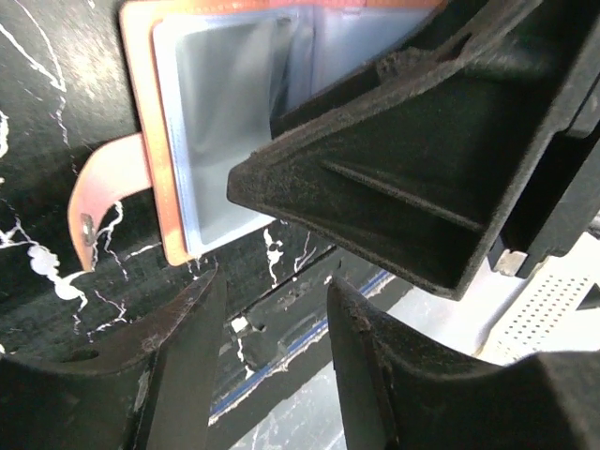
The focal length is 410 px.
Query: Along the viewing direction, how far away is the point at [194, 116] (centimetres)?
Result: 14.9
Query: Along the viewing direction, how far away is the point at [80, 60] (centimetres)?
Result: 12.0
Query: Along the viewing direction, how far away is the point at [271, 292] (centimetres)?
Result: 24.6
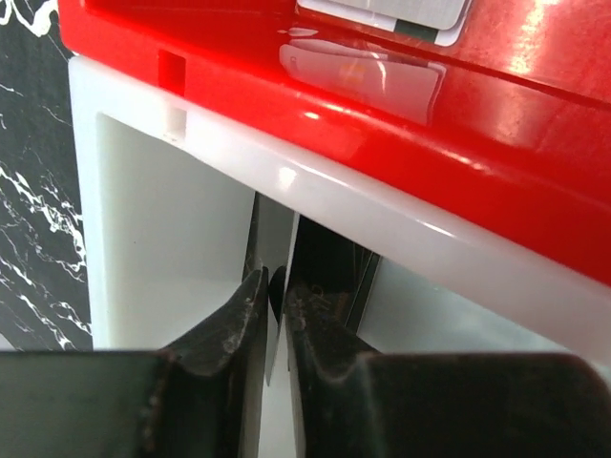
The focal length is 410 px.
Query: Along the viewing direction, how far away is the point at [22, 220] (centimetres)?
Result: 31.5
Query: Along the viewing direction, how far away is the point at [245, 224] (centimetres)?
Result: 17.2
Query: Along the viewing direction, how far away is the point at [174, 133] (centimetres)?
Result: 8.0
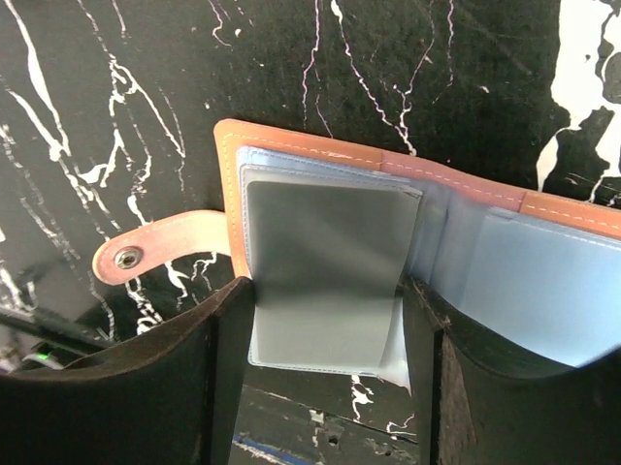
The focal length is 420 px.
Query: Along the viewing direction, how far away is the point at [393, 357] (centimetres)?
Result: 16.1
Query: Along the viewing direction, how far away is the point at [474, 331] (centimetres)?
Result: 8.9
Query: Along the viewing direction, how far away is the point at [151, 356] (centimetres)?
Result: 8.0
